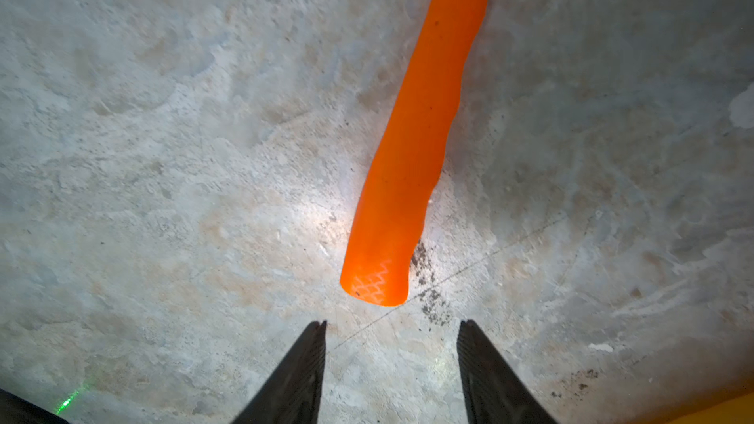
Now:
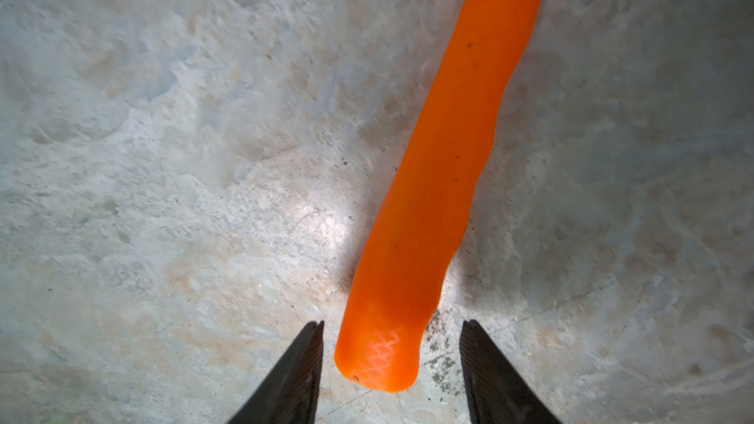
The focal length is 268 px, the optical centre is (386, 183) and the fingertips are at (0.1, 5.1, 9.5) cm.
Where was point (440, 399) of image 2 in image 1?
[429, 329]
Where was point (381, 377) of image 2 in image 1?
[377, 292]
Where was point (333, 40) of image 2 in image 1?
[337, 24]
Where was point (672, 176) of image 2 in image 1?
[603, 126]
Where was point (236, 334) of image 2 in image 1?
[257, 277]
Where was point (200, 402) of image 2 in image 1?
[225, 342]
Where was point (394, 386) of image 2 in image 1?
[388, 302]
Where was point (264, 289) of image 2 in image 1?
[281, 235]
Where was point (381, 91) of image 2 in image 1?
[374, 64]
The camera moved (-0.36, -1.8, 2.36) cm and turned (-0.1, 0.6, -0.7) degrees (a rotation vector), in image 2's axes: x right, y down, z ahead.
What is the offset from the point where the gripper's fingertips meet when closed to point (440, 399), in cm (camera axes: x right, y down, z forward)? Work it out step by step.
Match in image 1: (429, 329)
Lens distortion: small
Without the rotation = (429, 329) rotated by (0.1, -0.6, 0.7) degrees = (424, 329)
Parallax in y = 329 - 399 = -70 px
Pixels from centre = 329 - 183 = 146 px
Depth = (focal length * move down - pixels from centre * move ahead) / parallax = (268 * (-1.8) - 146 * 2.36) / (-70) = (-482.4 - 344.56) / (-70) = -826.96 / (-70) = 11.8 cm
Right of the camera: about 2.4 cm
Down from the camera: about 8.9 cm
Offset = (right, down, depth) - fingertips = (2.4, 8.9, 11.8) - (0.1, 5.1, 9.5) = (2.3, 3.8, 2.3) cm
Is that point where the fingertips would close? no
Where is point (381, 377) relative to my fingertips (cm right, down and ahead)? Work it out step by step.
Match in image 1: (377, 292)
Lens distortion: small
Without the rotation = (377, 292) rotated by (0.1, -0.6, 0.7) degrees = (373, 291)
Parallax in y = 291 - 377 = -86 px
Pixels from centre = 291 - 183 = 108 px
Depth = (focal length * move down - pixels from centre * move ahead) / parallax = (268 * (-1.8) - 108 * 2.36) / (-86) = (-482.4 - 254.88) / (-86) = -737.28 / (-86) = 8.6 cm
Right of the camera: about -0.2 cm
Down from the camera: about 5.8 cm
Offset = (right, down, depth) - fingertips = (-0.2, 5.8, 8.6) - (0.1, 5.1, 9.5) = (-0.3, 0.7, -0.9) cm
Is that point where the fingertips would close? yes
